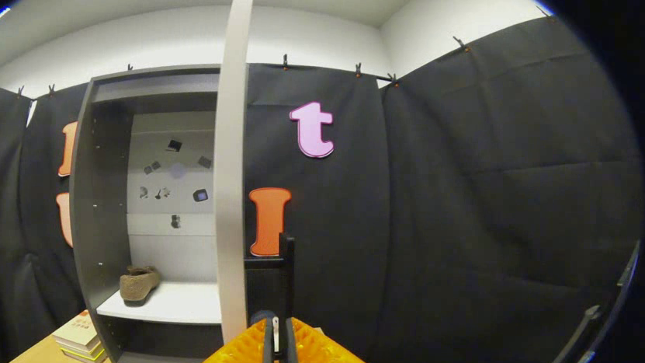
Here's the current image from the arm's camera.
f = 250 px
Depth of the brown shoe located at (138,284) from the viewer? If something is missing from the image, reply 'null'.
40.0 centimetres.
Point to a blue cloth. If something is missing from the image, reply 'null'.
null
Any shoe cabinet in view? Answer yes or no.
Yes.
